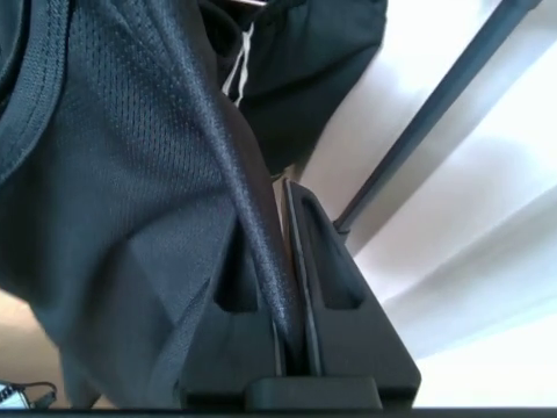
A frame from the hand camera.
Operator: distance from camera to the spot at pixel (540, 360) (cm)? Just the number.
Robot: 56.6
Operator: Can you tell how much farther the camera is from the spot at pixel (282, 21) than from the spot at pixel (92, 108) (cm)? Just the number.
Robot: 37.4
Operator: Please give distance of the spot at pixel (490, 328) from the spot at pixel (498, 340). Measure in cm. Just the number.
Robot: 2.2
